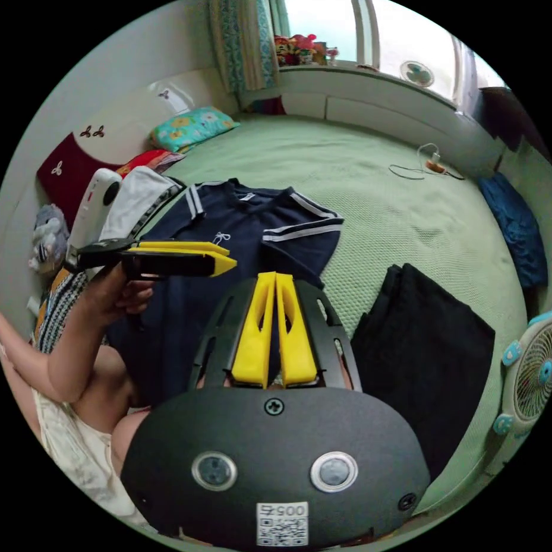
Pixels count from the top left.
**Question:** Give the depth of the shirt at <243, 230> relative to the camera.
1) 33 centimeters
2) 72 centimeters
**Answer:** 1

**Question:** Give the depth of the spot at pixel <259, 169> relative to the camera.
1) 47 centimeters
2) 84 centimeters
3) 26 centimeters
4) 15 centimeters
**Answer:** 1

**Question:** Give the depth of the spot at pixel <229, 202> relative to the camera.
1) 38 centimeters
2) 79 centimeters
3) 165 centimeters
**Answer:** 1

**Question:** Give the depth of the spot at pixel <153, 230> relative to the camera.
1) 36 centimeters
2) 77 centimeters
**Answer:** 1

**Question:** Give the depth of the spot at pixel <310, 171> relative to the camera.
1) 28 centimeters
2) 44 centimeters
**Answer:** 2

**Question:** Give the depth of the spot at pixel <350, 327> relative to the camera.
1) 40 centimeters
2) 21 centimeters
3) 11 centimeters
**Answer:** 2

**Question:** How far back from the lens is the spot at pixel <182, 360>?
1) 38 centimeters
2) 22 centimeters
**Answer:** 2

